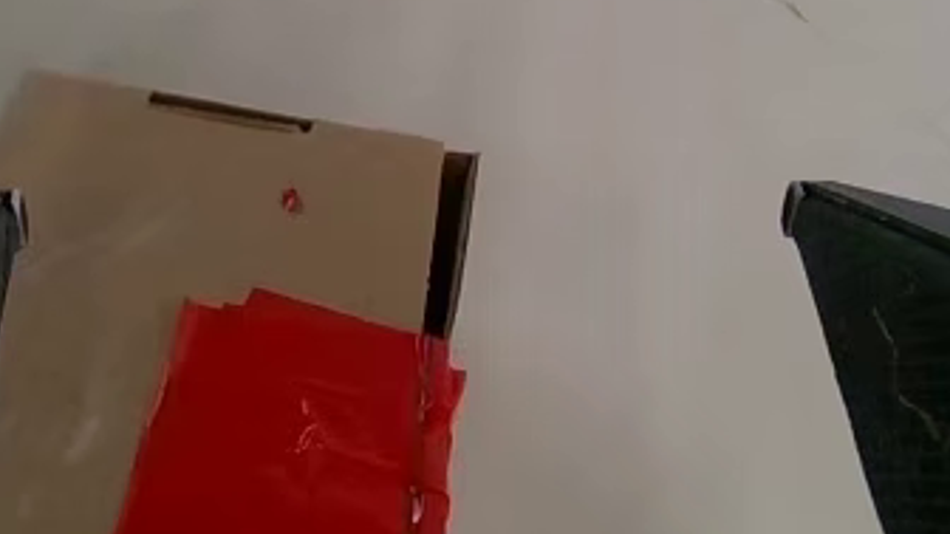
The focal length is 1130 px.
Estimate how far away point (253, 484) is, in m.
0.178
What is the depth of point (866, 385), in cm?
9.0
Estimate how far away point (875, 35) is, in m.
0.372
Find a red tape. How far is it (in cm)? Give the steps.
Pixel: (292, 442)
Edges: (149, 414), (448, 461)
Size in the image = √((448 − 149)² + (461 − 414)²) = 303 px
Physical size ≈ 5.0 cm
Depth = focal length × physical size / size in the image = 1130 × 5.0 / 303 = 18.6 cm
